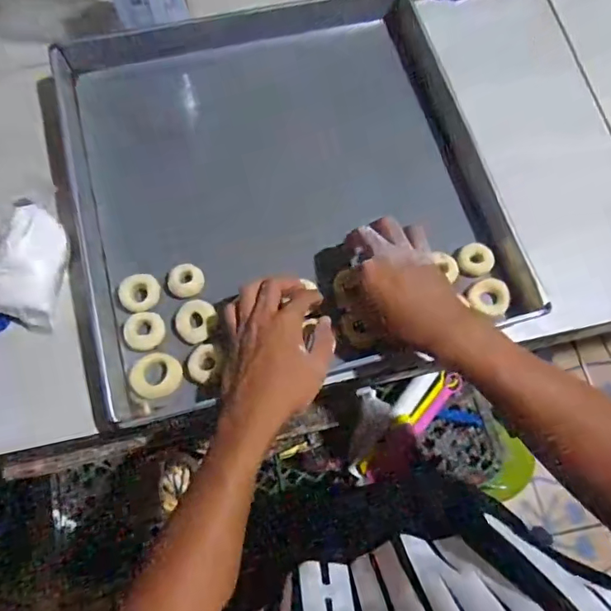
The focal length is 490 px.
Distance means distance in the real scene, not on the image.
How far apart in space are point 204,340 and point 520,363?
319 mm

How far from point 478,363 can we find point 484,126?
15.66 inches

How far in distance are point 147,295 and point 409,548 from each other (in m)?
0.36

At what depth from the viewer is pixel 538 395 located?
415 mm

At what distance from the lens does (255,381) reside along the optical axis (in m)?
0.45

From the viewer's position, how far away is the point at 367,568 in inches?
13.72

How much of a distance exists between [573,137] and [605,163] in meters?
0.05

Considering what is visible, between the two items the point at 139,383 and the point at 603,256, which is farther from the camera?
the point at 603,256

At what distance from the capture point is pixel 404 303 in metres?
0.45

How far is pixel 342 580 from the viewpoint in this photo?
1.119ft

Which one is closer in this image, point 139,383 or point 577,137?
point 139,383

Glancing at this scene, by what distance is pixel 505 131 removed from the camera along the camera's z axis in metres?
0.66

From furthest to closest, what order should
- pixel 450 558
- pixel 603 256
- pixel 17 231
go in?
pixel 603 256
pixel 17 231
pixel 450 558

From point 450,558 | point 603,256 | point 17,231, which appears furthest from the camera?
point 603,256

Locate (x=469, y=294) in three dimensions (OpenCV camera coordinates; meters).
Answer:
(0.185, -0.013, 0.548)

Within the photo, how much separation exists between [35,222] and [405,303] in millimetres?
400

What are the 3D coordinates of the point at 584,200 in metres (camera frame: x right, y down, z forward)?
(0.364, -0.138, 0.636)

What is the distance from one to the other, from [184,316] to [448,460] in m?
0.40

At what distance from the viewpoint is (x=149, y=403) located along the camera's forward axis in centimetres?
51.3

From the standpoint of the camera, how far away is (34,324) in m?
0.54

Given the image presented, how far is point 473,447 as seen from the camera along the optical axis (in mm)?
661

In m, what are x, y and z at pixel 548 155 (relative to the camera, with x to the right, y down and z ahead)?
(0.322, -0.198, 0.644)

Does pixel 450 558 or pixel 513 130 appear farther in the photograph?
pixel 513 130
